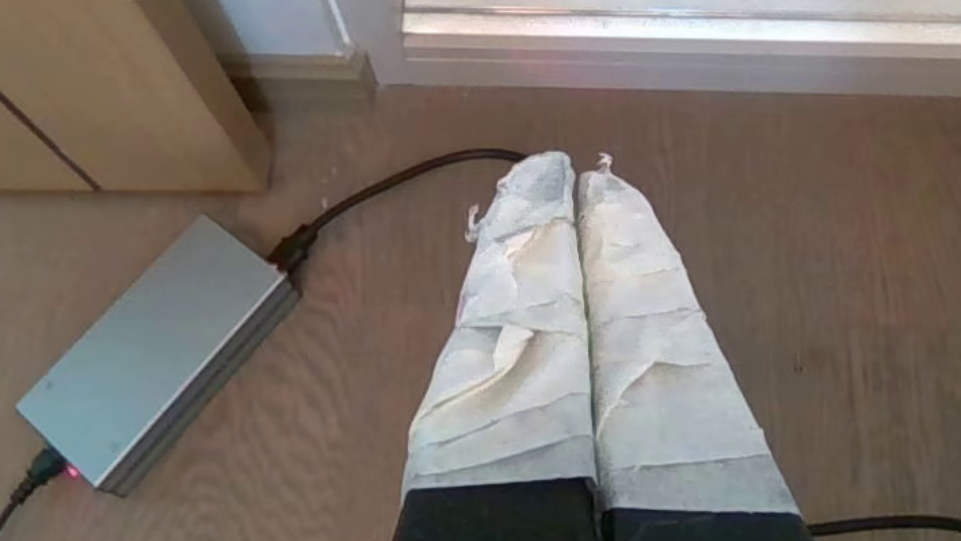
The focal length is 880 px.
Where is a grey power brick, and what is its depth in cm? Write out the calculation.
Location: (161, 357)
Edge pixels: (63, 459), (251, 251)
Span in pixels = sqrt((251 - 63)**2 + (459 - 251)**2) = 280 px
True span ~ 21.8 cm
Distance from the camera = focal length * true span / span in pixels = 880 * 21.8 / 280 = 68.5 cm
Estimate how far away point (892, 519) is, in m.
0.672
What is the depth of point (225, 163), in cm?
75.9
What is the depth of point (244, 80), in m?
0.833
